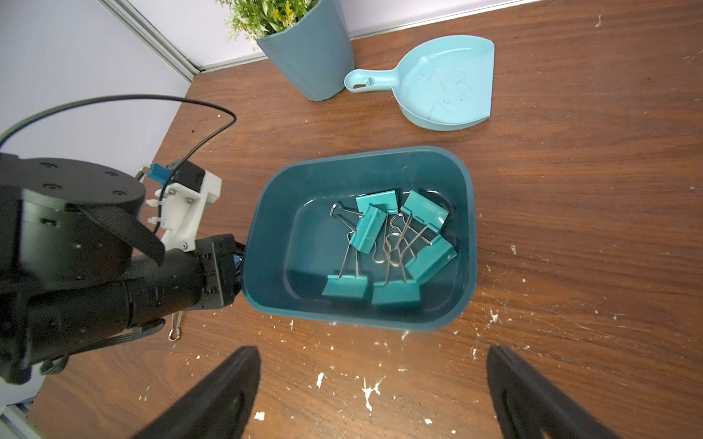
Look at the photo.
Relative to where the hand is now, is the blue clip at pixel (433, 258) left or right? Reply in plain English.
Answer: Horizontally, the blue clip at pixel (433, 258) is offset from the gripper to the right.
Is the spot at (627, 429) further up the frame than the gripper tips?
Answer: No.
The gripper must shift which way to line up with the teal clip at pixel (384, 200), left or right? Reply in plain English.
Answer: From the hand's current position, the teal clip at pixel (384, 200) is to the right.
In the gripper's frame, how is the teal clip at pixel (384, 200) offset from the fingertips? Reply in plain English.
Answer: The fingertips will meet the teal clip at pixel (384, 200) after a gripper-frame move of 30 millimetres to the right, 27 millimetres down and 219 millimetres forward.
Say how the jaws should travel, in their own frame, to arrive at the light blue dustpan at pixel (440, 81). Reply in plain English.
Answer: The hand-frame displacement from the fingertips to the light blue dustpan at pixel (440, 81) is 115 millimetres to the right, 96 millimetres up and 341 millimetres forward.
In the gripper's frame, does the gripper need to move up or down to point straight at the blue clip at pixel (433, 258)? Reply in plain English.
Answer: To aim directly at the blue clip at pixel (433, 258), the end effector must shift, in its own frame, down.
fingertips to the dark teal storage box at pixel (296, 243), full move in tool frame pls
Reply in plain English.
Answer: The hand-frame displacement from the fingertips to the dark teal storage box at pixel (296, 243) is 89 millimetres to the left, 93 millimetres down and 232 millimetres forward.
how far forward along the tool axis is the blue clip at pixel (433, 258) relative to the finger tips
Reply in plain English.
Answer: The blue clip at pixel (433, 258) lies ahead of the gripper tips, along the gripper axis, by 154 millimetres.
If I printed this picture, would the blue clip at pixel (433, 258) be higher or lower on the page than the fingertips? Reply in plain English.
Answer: In the picture, the blue clip at pixel (433, 258) appears higher than the fingertips.
